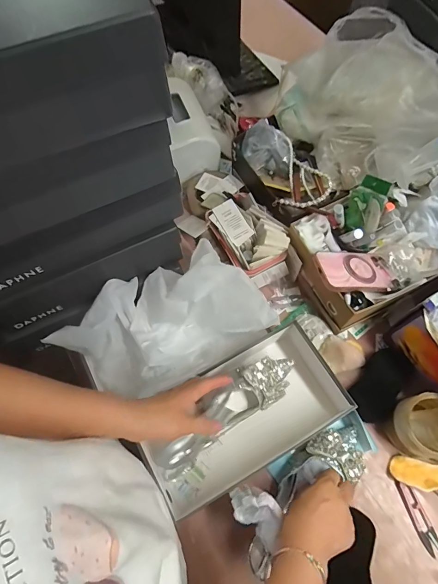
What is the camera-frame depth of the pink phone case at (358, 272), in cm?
58.3
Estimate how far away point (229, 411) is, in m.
0.523
